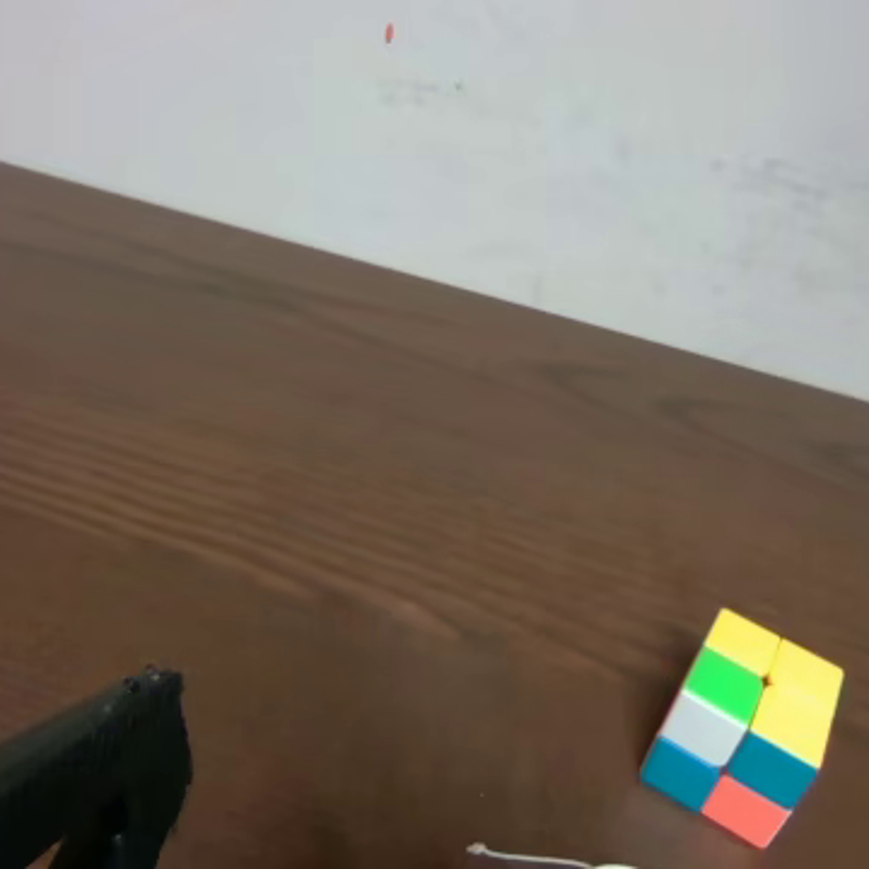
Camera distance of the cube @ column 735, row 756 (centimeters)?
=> 26.0 centimeters
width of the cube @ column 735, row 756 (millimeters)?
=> 49 millimeters
